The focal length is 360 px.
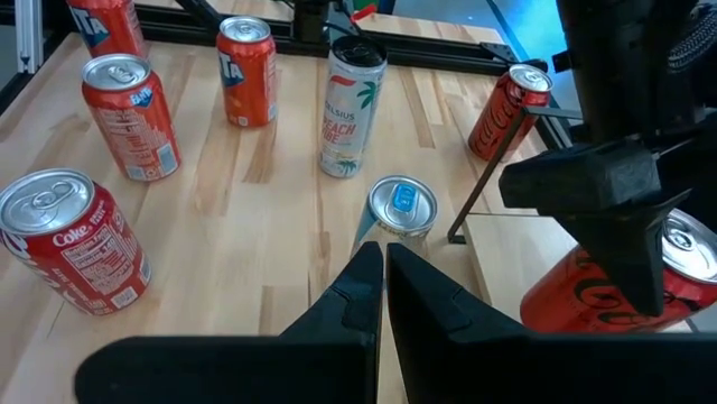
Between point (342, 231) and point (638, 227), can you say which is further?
point (342, 231)

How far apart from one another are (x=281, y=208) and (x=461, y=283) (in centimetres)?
21.0

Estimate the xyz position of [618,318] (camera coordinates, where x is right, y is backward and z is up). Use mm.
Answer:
(153, -210, -68)

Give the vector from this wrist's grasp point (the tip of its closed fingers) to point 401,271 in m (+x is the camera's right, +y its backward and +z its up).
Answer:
(0.000, 0.024, 0.002)

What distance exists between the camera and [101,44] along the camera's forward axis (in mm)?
439

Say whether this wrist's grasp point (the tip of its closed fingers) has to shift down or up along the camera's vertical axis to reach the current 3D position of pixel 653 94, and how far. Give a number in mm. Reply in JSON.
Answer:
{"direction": "up", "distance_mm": 68}

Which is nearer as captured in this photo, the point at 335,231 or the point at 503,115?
the point at 335,231

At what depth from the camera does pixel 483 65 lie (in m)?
0.654

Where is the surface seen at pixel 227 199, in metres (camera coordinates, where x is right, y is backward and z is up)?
(-0.143, -0.403, 0.002)

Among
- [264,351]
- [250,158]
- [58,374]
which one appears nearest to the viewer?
[264,351]

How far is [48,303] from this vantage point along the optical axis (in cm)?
30.6

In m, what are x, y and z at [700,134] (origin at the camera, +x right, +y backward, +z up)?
(0.183, -0.191, 0.035)

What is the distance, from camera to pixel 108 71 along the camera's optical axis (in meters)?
0.325

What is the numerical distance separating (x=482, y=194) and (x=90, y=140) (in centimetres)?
48.3

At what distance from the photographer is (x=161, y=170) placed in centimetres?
39.2

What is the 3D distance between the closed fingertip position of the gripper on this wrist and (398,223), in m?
0.144

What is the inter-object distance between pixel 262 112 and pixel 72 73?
28.2cm

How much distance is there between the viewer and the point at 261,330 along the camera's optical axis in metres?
0.321

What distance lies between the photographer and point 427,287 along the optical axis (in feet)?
0.244

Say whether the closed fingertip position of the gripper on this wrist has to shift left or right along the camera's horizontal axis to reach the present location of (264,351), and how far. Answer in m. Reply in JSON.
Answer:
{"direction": "left", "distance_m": 0.019}

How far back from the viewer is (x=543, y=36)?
2.612m

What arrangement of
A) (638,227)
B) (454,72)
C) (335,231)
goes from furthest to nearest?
(454,72) → (335,231) → (638,227)

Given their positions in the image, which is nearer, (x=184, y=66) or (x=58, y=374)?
(x=58, y=374)

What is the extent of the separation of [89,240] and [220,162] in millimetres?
210

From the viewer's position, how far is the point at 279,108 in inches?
20.23

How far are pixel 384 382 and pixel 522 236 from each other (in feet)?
0.661

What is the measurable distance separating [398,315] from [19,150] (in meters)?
0.504
